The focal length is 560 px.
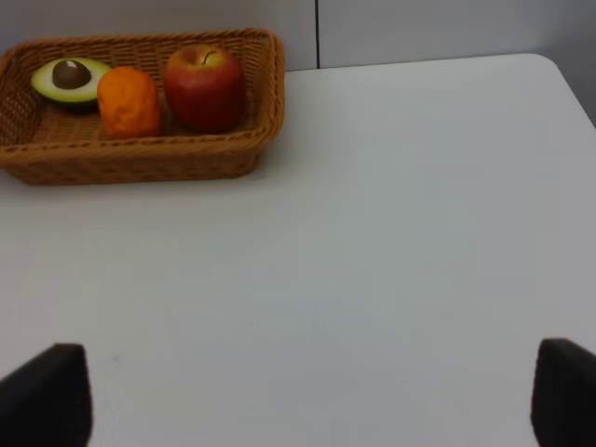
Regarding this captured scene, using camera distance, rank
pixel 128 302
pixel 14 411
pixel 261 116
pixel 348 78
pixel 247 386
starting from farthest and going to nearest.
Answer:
pixel 348 78 → pixel 261 116 → pixel 128 302 → pixel 247 386 → pixel 14 411

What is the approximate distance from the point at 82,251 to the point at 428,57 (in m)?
0.447

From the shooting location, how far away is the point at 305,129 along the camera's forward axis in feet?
1.970

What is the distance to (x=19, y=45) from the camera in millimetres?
606

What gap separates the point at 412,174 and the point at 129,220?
271 millimetres

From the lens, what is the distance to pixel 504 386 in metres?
0.389

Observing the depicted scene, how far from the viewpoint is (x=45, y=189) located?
556 mm

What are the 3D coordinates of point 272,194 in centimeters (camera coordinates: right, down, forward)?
(-2.3, -3.1, 53.5)

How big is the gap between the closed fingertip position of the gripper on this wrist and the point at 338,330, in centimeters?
31.2

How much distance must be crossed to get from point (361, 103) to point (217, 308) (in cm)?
30.4

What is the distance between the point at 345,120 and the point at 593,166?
247 millimetres

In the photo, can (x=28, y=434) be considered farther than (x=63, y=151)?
No

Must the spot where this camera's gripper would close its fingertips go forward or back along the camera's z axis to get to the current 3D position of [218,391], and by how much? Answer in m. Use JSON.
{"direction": "forward", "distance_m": 0.279}

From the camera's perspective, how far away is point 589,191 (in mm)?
515

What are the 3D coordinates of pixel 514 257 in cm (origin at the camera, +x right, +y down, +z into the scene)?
(18.0, 2.5, 46.6)

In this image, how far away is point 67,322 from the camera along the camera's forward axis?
44.6 cm

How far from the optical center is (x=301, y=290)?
1.493ft

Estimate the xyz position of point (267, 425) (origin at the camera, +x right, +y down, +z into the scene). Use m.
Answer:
(-0.019, 0.133, 0.379)

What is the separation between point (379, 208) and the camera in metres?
0.514

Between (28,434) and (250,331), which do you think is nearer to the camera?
(28,434)

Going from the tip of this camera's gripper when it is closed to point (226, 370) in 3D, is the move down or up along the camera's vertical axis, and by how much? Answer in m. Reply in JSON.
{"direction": "down", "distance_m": 0.074}

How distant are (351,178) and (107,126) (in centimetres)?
23.8

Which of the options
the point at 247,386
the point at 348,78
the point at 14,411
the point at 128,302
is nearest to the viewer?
the point at 14,411

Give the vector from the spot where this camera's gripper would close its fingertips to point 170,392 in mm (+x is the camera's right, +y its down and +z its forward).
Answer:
(-93, 87, 280)

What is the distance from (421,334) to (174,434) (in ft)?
0.620

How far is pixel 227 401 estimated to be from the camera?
0.392 m

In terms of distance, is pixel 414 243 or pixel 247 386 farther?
pixel 414 243
